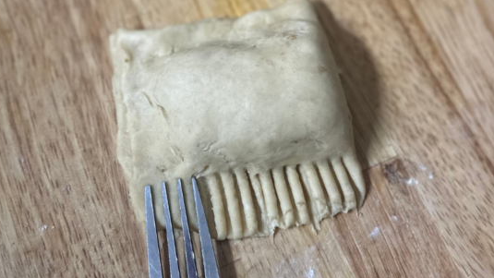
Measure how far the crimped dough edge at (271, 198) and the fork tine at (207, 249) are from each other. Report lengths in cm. 3 cm
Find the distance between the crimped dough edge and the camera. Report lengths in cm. 31 cm
